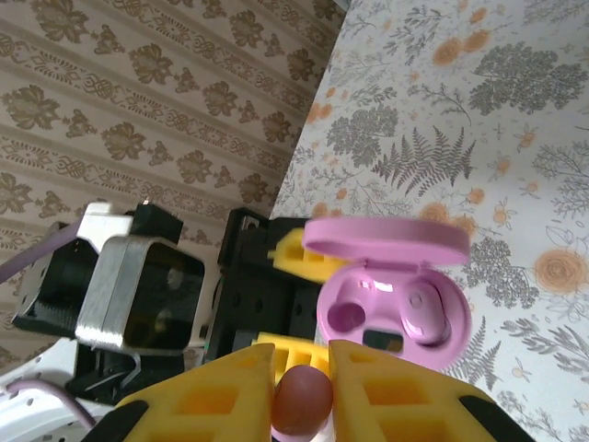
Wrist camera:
the way the earbud has to move sideways to be horizontally centred in the shot: left.
Vertical direction of the earbud from the case lid in the frame: down
